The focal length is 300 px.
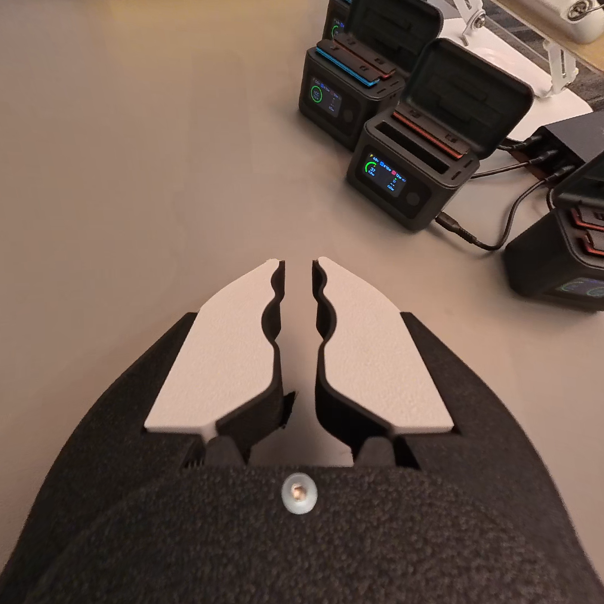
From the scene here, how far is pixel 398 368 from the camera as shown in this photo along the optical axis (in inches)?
3.06

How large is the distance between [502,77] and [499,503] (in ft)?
0.726

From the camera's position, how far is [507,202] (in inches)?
10.15

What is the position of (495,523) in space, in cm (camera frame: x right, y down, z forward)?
(3.0, 3.3, 4.9)

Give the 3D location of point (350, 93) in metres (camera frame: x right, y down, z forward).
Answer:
(0.036, -0.158, 0.215)

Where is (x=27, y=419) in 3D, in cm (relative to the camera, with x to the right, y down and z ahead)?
(-12.8, 5.4, 14.4)

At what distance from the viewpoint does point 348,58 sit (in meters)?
0.214

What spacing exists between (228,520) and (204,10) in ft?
1.497

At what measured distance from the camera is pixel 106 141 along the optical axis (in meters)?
0.217

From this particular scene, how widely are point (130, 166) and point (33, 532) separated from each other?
8.90 inches

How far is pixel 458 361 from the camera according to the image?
80mm

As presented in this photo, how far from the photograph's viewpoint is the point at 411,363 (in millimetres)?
79

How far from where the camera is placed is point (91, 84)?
0.239 meters

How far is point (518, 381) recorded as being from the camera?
19.1 cm

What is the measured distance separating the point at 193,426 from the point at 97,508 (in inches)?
0.75

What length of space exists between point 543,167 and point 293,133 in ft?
0.791

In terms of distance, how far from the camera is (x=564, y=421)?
18.5 centimetres

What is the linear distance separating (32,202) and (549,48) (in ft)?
1.359
